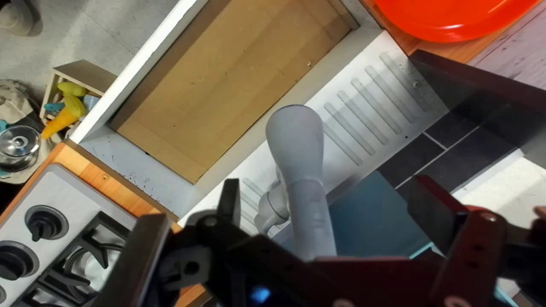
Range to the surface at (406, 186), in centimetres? 30.2
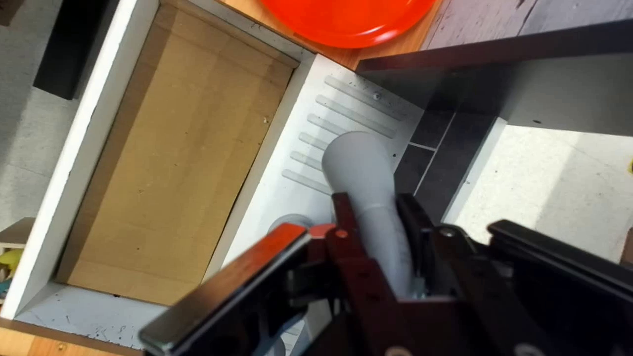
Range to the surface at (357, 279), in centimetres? 9.6
